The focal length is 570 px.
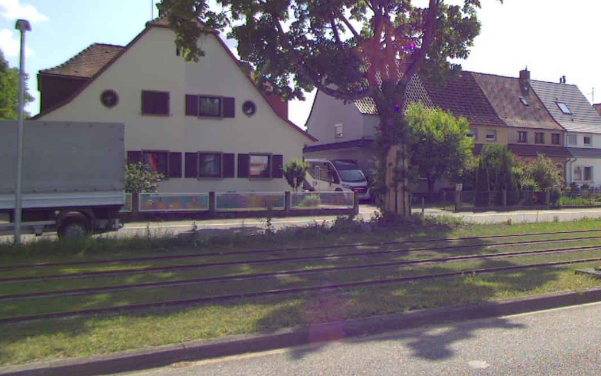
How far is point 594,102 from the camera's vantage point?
2277 inches

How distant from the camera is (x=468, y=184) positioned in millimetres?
34833

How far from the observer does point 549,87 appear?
4889cm

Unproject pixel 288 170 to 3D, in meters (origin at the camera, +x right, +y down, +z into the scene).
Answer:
(-0.54, -0.87, 29.05)

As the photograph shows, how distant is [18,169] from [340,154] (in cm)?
2414

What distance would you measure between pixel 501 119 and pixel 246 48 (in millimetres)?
30590

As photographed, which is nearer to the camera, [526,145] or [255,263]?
[255,263]

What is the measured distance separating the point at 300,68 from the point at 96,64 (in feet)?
45.7

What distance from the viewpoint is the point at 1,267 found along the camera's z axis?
1026 cm

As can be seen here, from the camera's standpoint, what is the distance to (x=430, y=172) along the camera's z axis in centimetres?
3421

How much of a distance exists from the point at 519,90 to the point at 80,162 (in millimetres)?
41290

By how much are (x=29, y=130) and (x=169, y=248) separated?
14.0ft

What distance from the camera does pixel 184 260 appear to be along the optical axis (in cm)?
1046

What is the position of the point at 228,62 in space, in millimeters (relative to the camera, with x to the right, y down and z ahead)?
(-3555, -6191, 29530)

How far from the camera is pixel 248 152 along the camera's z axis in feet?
98.9

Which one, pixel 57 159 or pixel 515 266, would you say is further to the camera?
pixel 57 159

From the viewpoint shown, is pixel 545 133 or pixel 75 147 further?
pixel 545 133

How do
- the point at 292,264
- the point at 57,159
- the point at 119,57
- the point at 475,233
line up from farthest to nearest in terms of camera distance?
the point at 119,57 → the point at 475,233 → the point at 57,159 → the point at 292,264

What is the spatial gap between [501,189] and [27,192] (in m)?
23.0

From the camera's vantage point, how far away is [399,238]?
1393 cm

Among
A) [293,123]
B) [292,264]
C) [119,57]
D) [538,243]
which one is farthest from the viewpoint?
[293,123]

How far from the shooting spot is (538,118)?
4442cm

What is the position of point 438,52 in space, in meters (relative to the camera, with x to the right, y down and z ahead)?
(4.70, -4.40, 18.60)
